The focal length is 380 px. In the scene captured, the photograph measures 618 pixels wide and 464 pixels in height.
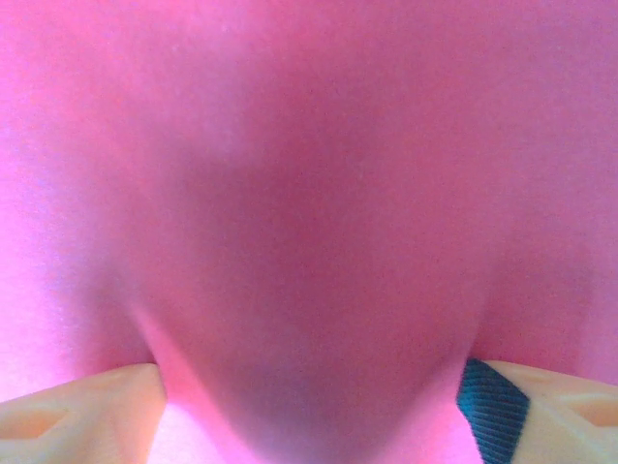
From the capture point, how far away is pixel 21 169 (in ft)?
0.214

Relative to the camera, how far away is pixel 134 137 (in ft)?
0.206

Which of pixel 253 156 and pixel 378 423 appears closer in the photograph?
pixel 253 156

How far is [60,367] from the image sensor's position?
84 millimetres

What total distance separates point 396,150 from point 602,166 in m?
0.036

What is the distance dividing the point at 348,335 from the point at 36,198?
65mm

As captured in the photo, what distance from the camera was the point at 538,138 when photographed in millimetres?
62

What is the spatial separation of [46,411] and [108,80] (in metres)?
0.060

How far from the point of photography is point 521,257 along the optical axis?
0.071 meters

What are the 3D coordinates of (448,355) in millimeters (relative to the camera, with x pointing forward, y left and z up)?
(82, -30, -27)

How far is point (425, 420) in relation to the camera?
0.090 meters

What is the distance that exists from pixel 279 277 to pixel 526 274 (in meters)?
0.048

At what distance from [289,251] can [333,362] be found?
2.9 cm

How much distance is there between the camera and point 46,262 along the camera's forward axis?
0.073m

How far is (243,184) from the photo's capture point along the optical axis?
66 millimetres

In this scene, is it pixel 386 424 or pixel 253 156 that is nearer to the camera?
pixel 253 156

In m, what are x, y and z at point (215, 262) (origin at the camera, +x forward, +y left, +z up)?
(0.072, 0.018, -0.006)

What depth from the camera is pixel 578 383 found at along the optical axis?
74 millimetres

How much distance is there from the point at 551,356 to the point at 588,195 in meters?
0.037

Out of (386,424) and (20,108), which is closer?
(20,108)

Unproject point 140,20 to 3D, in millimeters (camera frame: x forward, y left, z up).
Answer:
(56, 25, 31)
